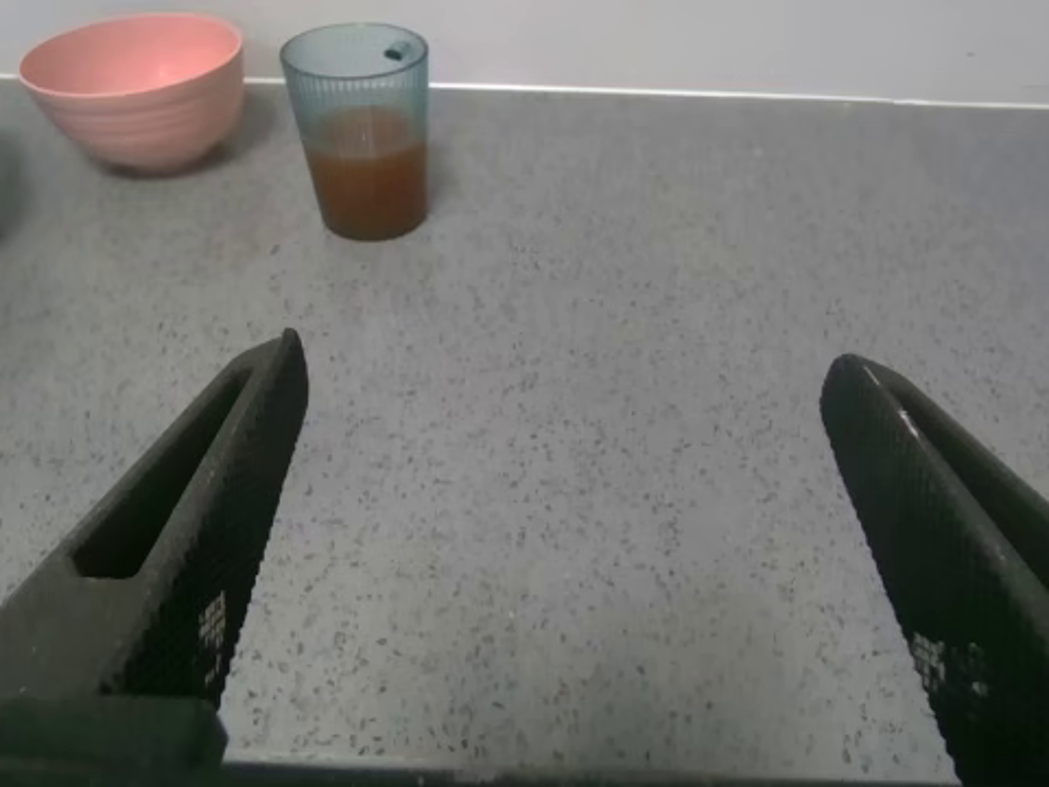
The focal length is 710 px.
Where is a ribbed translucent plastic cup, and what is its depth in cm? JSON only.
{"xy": [331, 95], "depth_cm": 38.8}
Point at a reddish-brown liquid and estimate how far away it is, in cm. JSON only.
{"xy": [366, 156], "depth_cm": 41.4}
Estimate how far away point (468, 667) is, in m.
0.265
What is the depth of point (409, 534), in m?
0.306
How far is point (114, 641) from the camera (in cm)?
6.7
